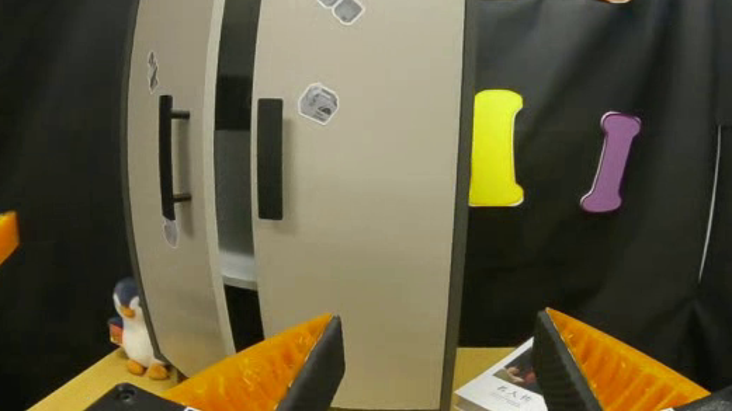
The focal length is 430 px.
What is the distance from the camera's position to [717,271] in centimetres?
85.5

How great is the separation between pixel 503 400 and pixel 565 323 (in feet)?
1.882

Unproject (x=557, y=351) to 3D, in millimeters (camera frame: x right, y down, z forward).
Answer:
(57, 53, 115)

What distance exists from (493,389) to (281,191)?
496mm

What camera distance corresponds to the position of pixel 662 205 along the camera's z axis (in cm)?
92.6

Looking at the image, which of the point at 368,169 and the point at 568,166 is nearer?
the point at 368,169

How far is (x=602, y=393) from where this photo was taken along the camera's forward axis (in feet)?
0.294

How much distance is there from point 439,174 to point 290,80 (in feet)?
0.694

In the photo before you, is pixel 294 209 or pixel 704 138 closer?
pixel 294 209

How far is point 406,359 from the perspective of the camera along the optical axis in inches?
21.22

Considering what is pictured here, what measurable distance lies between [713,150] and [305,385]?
1233 millimetres

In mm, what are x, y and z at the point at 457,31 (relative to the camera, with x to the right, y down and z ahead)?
(102, -231, 453)

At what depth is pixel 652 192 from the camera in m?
0.929

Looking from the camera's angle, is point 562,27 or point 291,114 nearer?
point 291,114

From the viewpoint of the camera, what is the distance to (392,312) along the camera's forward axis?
52.4cm

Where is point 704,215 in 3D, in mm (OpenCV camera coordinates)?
(925, 53, 896)

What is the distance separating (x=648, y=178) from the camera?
0.926 metres

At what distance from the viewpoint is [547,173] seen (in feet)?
3.241

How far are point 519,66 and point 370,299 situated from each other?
76.6 cm

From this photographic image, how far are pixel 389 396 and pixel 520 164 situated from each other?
70.8cm

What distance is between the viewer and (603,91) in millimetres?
915
